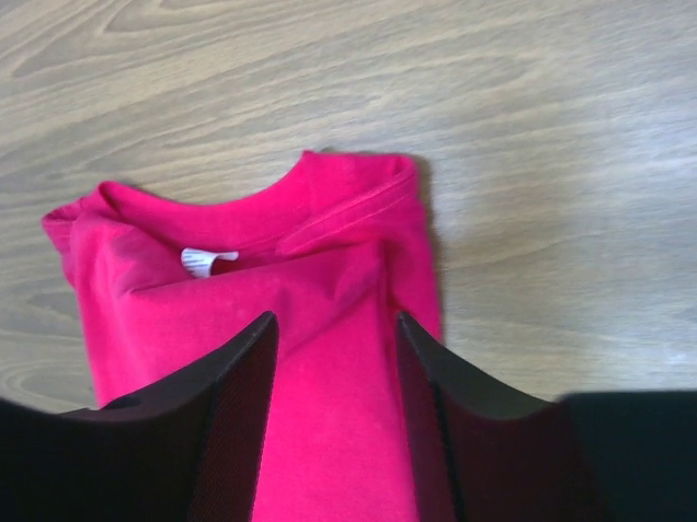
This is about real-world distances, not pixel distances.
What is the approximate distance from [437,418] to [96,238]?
0.780 feet

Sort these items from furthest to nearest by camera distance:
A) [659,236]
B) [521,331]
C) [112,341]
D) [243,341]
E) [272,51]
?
1. [112,341]
2. [272,51]
3. [521,331]
4. [659,236]
5. [243,341]

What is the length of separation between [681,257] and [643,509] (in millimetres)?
175

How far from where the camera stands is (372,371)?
20.9 centimetres

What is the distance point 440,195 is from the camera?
19.7cm

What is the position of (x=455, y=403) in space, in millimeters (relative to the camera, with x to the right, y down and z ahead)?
(18, 24, 71)

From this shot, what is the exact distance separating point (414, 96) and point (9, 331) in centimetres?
39.2

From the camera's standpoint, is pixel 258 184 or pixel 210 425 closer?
pixel 210 425

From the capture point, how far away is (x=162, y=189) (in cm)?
26.3

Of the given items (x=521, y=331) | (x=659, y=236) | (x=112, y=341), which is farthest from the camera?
(x=112, y=341)

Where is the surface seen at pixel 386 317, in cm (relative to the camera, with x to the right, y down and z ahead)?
(1.8, 2.7, 20.3)

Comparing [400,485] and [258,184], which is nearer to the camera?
[400,485]

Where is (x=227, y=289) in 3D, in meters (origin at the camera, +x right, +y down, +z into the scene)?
(-0.053, 0.012, 0.188)

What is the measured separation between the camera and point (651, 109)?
0.158m

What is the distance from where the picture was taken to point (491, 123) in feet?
0.595

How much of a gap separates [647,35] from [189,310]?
21.0 centimetres

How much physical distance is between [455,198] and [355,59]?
0.261 ft

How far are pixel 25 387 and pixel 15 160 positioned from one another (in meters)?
0.201

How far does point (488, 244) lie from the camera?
19.2cm

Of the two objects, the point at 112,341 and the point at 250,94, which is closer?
the point at 250,94

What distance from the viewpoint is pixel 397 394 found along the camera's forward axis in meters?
0.209

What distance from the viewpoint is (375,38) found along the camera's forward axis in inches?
7.62

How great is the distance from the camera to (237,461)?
96 millimetres
